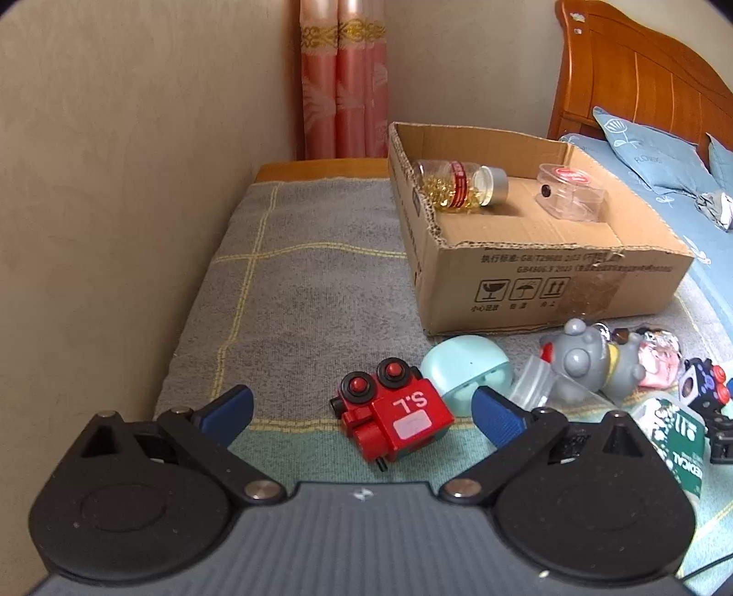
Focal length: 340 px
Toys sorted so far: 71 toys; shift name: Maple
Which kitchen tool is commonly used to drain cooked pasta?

A colander

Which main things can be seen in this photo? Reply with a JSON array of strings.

["cardboard box", "clear jar with a silvery lid", "clear round container", "red toy vehicle", "pale mint rounded object", "gray toy figure", "green and white object", "curtain", "wooden headboard", "blue pillows", "gripper"]

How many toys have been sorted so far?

So far, 71 toys have been sorted.

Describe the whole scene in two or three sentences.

An open cardboard box holding two clear containers sits on a cloth-covered surface, with several small toys and other objects in front of it. A dark gripper with two blue pads reaches in from the bottom of the view. Behind are a pinkish curtain and a bed with a wooden headboard and blue bedding.

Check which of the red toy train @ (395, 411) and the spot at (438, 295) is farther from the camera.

spot at (438, 295)

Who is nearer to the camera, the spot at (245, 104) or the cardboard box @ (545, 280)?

cardboard box @ (545, 280)

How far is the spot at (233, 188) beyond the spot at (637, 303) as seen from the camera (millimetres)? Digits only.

141

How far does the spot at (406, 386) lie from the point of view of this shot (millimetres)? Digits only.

178

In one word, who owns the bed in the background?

Unknown

